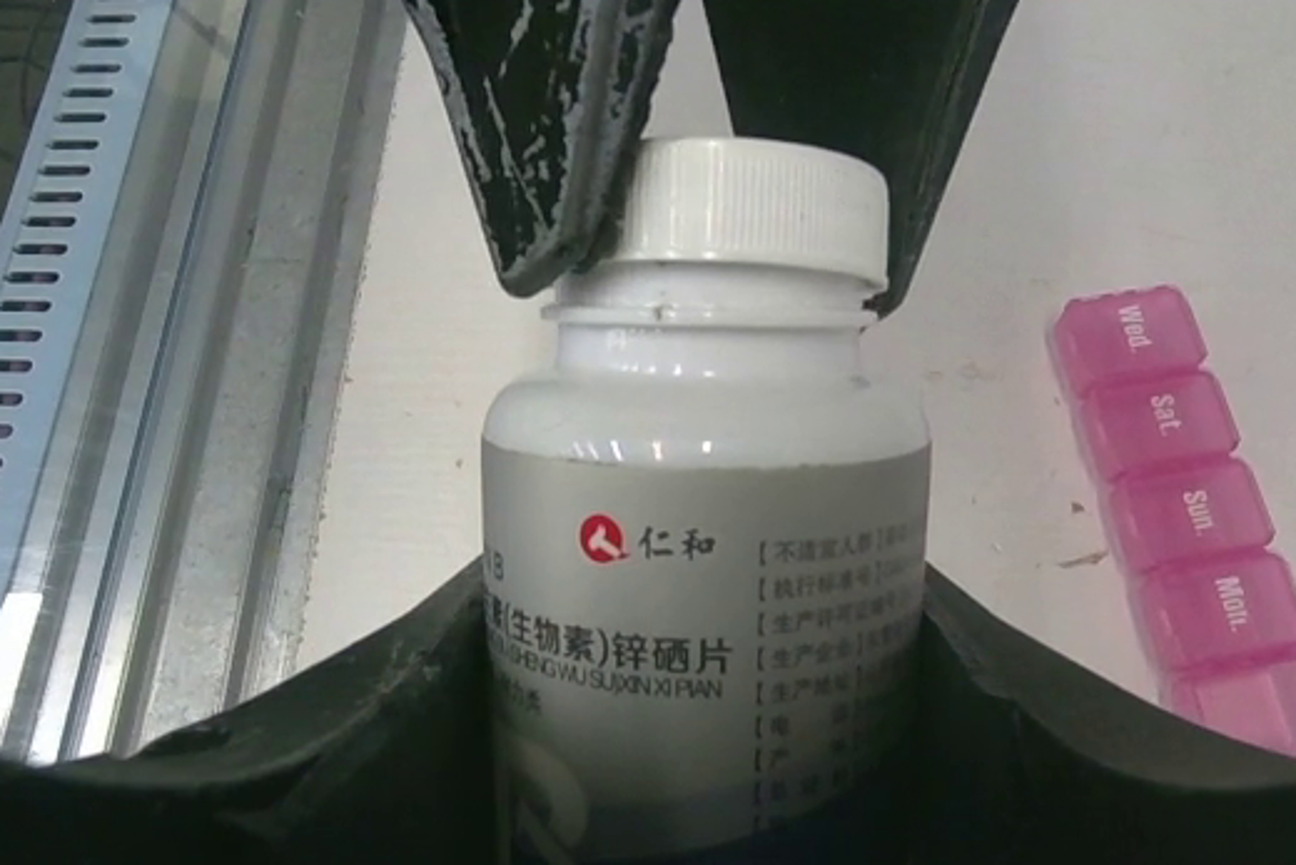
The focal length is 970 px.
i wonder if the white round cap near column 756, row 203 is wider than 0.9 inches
No.
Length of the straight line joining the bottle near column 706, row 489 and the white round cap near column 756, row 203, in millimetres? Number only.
28
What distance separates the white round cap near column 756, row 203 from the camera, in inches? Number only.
3.7
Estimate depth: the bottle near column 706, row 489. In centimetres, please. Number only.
8.9
